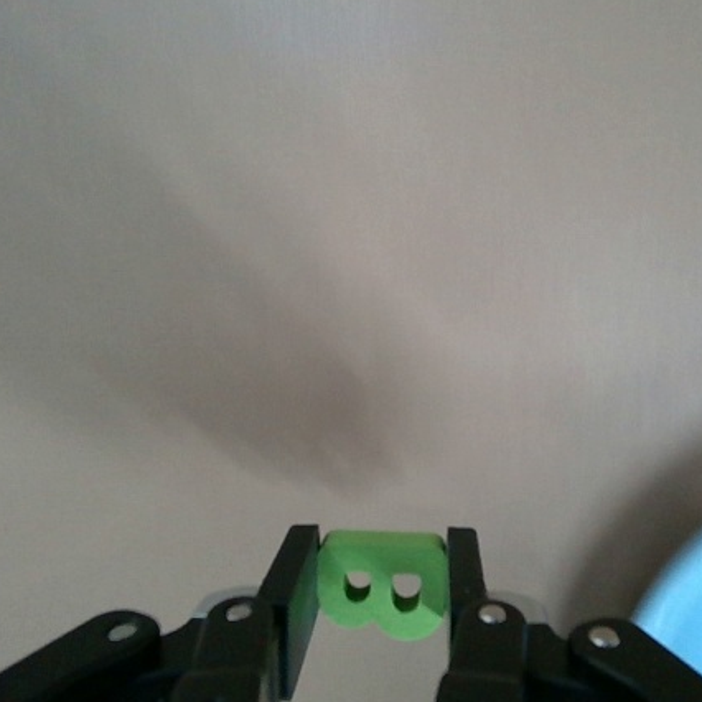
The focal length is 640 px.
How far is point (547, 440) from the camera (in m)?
0.206
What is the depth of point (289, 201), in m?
0.188
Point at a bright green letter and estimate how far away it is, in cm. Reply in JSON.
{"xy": [379, 589], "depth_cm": 14.5}
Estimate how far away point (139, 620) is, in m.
0.113
